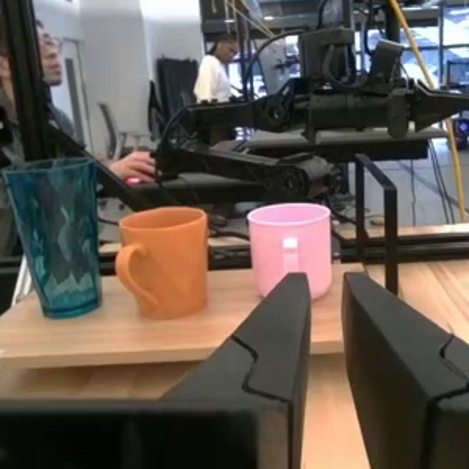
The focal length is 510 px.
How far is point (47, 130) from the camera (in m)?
0.709
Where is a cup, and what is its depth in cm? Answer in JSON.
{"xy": [49, 185], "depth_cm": 49.1}
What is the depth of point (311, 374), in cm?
46.6
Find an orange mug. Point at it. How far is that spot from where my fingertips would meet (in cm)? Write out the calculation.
Where the fingertips would meet: at (332, 291), depth ≈ 10.9 cm
Orange mug: at (160, 263), depth ≈ 48.4 cm
Ahead = object depth − fingertip depth = 48.4 − 10.9 = 37.5 cm
Right of the fingertips ≈ -12.8 cm
Down from the fingertips ≈ 3.7 cm
Straight-line distance = √(ahead² + right² + down²) = √(37.5² + (-12.8)² + 3.7²) = 39.8 cm
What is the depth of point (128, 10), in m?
5.291
